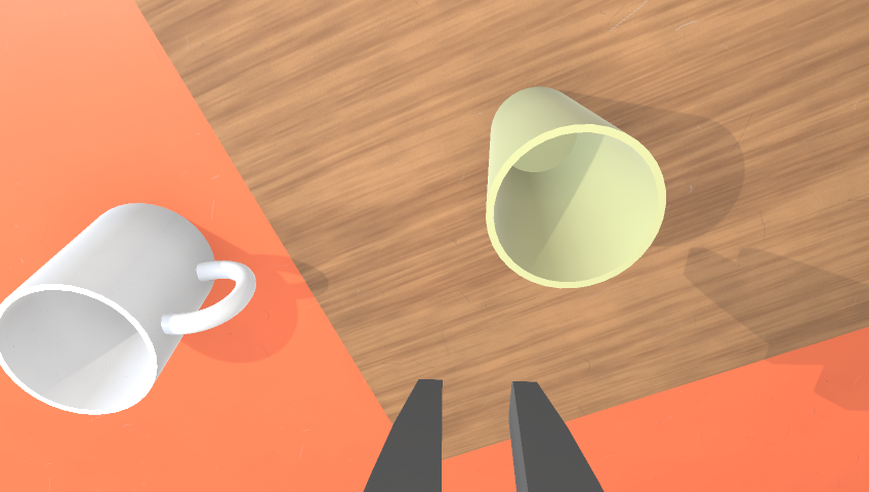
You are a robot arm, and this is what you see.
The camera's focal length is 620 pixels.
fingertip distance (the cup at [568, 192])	17 cm
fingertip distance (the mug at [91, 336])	27 cm
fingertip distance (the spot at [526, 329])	23 cm
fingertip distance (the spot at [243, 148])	22 cm
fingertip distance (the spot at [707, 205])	24 cm
